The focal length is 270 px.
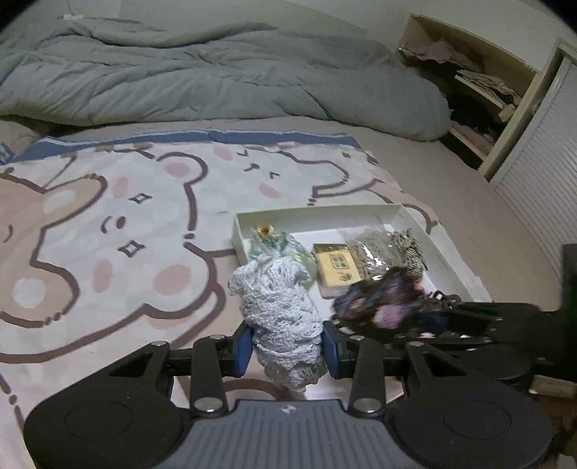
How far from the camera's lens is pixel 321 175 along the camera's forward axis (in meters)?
0.537

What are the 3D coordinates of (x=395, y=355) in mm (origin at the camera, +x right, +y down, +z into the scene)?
(42, 36, 94)

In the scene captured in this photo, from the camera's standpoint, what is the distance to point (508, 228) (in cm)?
73.6

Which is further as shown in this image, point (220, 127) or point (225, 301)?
point (220, 127)

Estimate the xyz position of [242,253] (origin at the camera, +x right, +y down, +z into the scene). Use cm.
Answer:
(-5.5, -1.2, 32.0)

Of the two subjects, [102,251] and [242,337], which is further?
[102,251]

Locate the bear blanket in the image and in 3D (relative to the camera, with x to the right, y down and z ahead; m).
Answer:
(108,217), at (-0.264, -0.068, 0.328)

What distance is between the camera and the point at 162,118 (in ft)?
1.826

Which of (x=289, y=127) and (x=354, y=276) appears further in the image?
(x=289, y=127)

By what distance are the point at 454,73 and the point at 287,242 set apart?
132.1cm

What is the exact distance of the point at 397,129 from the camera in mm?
886

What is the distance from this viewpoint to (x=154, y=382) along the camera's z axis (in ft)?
0.223

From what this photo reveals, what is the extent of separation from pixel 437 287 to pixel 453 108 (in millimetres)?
1260

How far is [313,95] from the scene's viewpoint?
0.718m

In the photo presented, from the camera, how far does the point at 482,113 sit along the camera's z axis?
3.157 ft

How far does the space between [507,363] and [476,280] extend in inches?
16.35

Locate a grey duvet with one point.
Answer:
[216, 72]

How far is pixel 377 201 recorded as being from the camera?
52.2 centimetres

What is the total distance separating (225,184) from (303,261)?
0.211m
